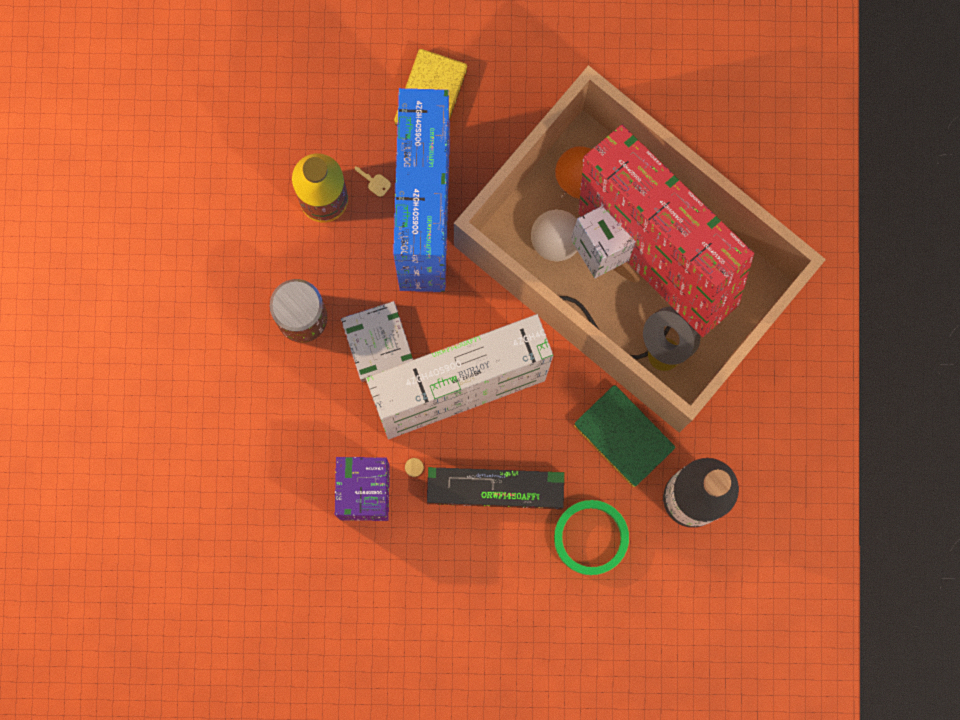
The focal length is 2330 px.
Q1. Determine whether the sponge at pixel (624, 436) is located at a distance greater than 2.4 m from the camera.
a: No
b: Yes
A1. b

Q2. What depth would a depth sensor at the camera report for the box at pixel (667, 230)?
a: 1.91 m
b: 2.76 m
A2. b

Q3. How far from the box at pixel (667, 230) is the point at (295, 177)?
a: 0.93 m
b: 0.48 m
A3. b

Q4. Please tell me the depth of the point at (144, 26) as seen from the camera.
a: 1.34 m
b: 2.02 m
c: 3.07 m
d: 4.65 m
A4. c

